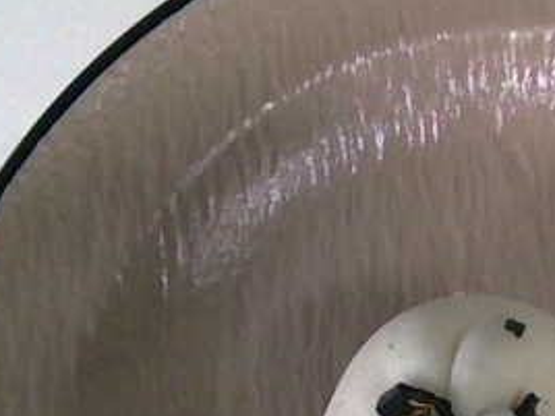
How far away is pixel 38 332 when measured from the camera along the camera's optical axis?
0.527 ft

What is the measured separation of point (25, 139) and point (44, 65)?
8.6cm

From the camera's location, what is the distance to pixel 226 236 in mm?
170

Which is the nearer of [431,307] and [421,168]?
[431,307]

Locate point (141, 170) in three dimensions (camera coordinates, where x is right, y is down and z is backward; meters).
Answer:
(-0.026, -0.007, -0.169)

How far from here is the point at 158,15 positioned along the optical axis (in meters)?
0.175

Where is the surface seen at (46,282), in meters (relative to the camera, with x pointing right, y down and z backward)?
(-0.043, 0.014, -0.163)

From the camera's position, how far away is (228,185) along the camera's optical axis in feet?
0.562

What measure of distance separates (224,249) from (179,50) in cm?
4.1

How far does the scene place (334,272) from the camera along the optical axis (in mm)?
168

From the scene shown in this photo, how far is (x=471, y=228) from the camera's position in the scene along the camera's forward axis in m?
0.162

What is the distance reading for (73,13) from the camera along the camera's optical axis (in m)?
0.257

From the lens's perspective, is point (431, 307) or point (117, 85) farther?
point (117, 85)

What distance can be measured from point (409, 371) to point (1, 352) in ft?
0.295

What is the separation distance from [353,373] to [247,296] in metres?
0.066

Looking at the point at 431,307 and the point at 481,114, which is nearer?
the point at 431,307

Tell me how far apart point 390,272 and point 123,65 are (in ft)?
0.219

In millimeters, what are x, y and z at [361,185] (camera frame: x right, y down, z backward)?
(18, -5, -171)

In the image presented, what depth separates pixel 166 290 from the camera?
167 millimetres

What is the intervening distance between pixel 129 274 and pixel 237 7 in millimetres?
57

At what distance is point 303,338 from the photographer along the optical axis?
0.165 metres
